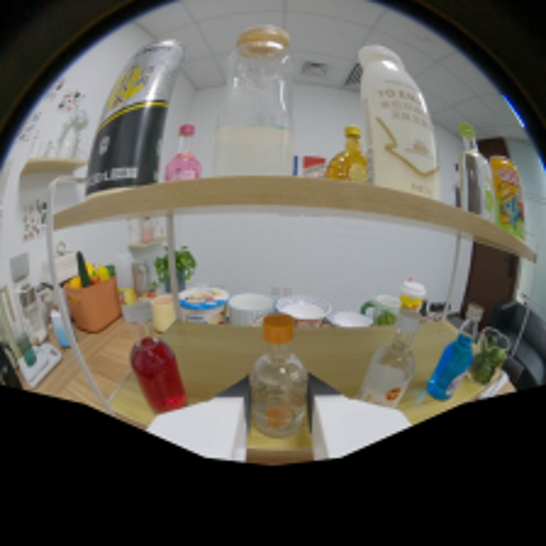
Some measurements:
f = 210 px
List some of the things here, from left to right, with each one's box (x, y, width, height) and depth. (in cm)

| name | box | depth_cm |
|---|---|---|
| red liquid bottle | [129, 307, 56, 107] | 12.4 |
| clear glass bottle | [141, 217, 13, 27] | 116.8 |
| small pink bottle | [166, 124, 36, 59] | 18.7 |
| white bowl | [229, 292, 44, 35] | 57.1 |
| white bowl | [275, 295, 57, 32] | 54.4 |
| small yellow bottle | [327, 124, 41, 59] | 18.6 |
| white bowl | [327, 312, 46, 15] | 59.0 |
| clear glass bottle | [358, 307, 64, 100] | 12.1 |

